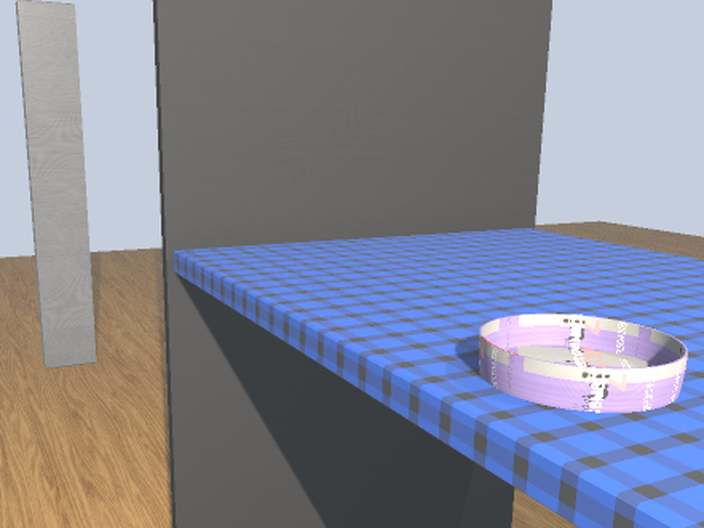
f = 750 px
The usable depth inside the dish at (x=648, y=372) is 2.4cm.
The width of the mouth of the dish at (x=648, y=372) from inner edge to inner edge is 13.0cm.
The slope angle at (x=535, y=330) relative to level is 87 degrees.
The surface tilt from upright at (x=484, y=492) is 0 degrees.
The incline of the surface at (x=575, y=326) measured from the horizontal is 88 degrees.
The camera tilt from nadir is 80 degrees.
